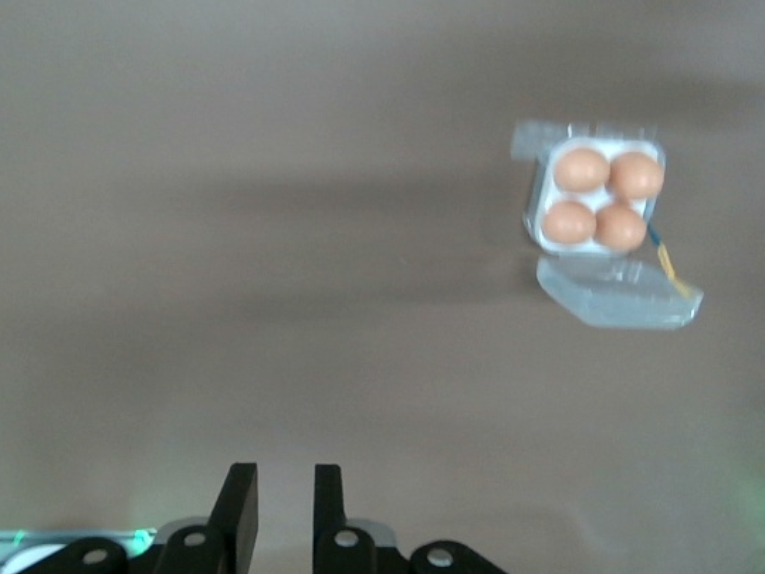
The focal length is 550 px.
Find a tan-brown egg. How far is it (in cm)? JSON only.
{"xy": [637, 176], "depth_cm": 45.7}
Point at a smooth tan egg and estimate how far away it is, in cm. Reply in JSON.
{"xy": [568, 225], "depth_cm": 47.1}
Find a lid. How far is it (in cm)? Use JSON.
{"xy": [603, 297], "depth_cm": 40.4}
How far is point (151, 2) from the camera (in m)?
0.426
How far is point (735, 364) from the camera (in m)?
0.607
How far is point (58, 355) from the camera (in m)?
0.540
